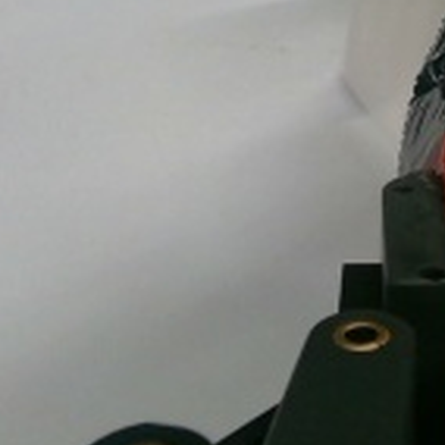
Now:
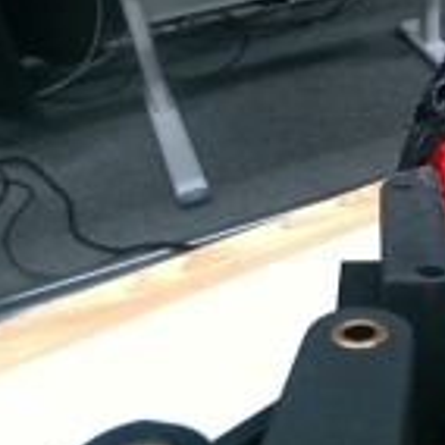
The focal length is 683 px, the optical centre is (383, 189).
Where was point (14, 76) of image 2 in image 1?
out of view
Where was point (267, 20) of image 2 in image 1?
out of view
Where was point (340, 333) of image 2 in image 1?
on the gripper
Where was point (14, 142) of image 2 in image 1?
out of view
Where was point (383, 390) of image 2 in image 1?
on the gripper
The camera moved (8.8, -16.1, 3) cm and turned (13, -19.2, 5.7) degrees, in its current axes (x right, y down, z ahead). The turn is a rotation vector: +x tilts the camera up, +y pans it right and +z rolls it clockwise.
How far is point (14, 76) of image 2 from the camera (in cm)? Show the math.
Match in image 1: out of view, so can't triangulate
Depth ≈ 142.3 cm
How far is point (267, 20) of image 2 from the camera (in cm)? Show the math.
Match in image 1: out of view, so can't triangulate
Depth ≈ 205.9 cm
